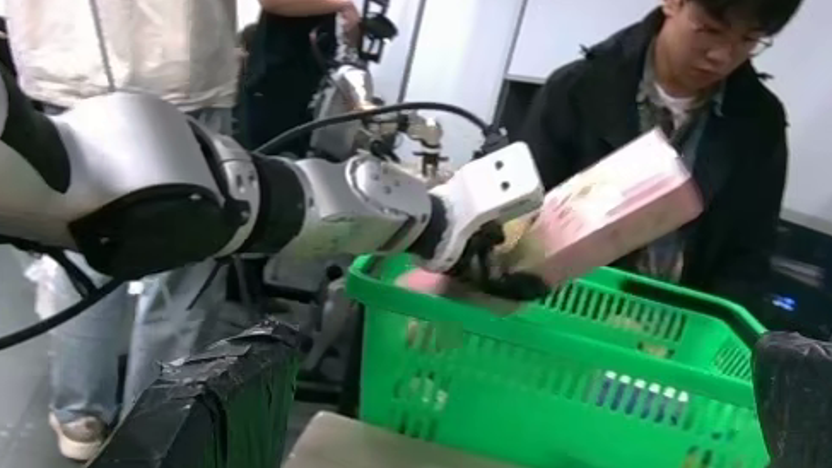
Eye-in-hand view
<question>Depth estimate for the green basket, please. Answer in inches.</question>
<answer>21.3 in</answer>
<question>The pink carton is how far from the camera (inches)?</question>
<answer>18.9 in</answer>
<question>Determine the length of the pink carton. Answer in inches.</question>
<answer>5.9 in</answer>
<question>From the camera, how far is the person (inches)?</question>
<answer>36.4 in</answer>
